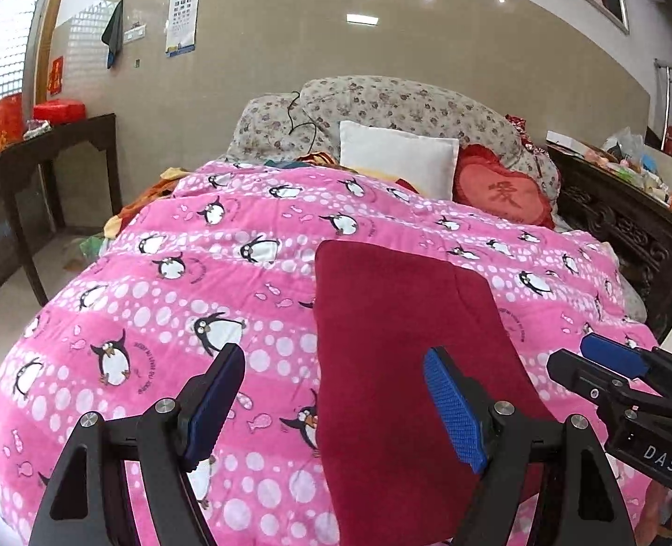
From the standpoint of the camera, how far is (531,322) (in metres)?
0.334

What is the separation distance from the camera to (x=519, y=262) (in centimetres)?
46.1

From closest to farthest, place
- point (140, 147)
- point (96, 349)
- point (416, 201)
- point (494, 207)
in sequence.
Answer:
point (96, 349)
point (416, 201)
point (494, 207)
point (140, 147)

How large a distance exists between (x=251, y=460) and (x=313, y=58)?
4.339 ft

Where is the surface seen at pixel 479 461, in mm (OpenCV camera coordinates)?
(38, 49, 57)

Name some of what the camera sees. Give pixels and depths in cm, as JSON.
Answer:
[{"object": "pink penguin quilt", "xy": [150, 300], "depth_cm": 25.5}]

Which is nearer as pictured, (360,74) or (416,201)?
(416,201)

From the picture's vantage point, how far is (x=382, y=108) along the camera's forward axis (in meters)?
0.919

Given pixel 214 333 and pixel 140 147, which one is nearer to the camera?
pixel 214 333

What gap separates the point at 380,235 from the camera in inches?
16.67

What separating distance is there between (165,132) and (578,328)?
1715mm

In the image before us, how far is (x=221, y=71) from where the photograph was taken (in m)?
1.014

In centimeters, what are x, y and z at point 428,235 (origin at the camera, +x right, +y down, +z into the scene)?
(15.4, -6.3, 46.5)

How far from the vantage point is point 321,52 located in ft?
3.152

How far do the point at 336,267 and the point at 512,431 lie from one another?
11.25 inches

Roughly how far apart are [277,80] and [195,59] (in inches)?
17.91

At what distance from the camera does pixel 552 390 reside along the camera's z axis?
0.243m

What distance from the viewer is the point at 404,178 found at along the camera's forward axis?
86.8cm
